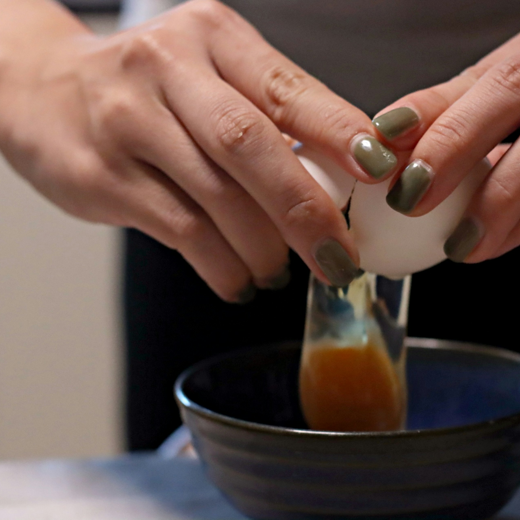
measured distance the egg near 389,226 to the dark bowl rim near 389,434 (m) = 0.070
